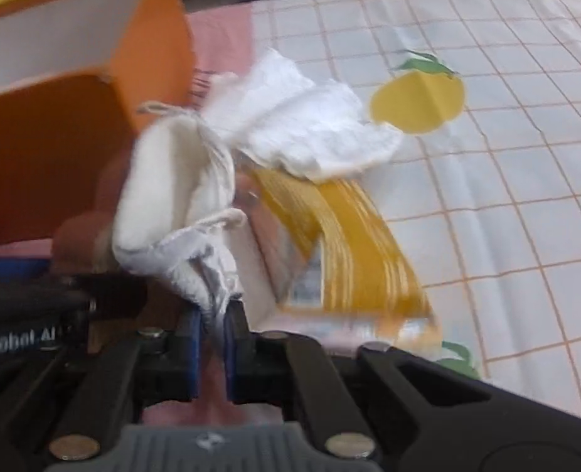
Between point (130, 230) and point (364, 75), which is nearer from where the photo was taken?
point (130, 230)

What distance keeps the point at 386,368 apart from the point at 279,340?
0.025 metres

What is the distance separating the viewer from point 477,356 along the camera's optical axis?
219mm

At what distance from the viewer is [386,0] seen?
1.489 ft

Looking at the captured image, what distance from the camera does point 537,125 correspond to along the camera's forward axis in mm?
317

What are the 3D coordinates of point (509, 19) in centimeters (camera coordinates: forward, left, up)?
(41.8, -23.9, 21.6)

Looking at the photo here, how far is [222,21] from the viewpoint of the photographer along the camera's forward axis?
46.9cm

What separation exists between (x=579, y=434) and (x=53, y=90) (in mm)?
248

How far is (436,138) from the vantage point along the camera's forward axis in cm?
31.8

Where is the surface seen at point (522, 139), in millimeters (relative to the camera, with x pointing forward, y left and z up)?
(310, -172, 66)

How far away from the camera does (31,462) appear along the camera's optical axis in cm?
4.9

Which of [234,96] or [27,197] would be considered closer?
[27,197]

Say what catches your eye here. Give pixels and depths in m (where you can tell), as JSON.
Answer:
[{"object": "crumpled white cloth", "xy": [302, 128]}, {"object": "checked bedsheet", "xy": [565, 186], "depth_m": 0.279}, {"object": "orange box", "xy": [32, 148], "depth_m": 0.236}, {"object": "white drawstring cloth bag", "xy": [171, 204]}, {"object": "yellow packet", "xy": [353, 253]}]

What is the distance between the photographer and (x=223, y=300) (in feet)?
0.411

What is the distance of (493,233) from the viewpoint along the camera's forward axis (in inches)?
10.40

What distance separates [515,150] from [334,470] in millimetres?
305

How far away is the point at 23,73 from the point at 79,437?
18.54 inches

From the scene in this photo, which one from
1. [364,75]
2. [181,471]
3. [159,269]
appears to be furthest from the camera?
[364,75]
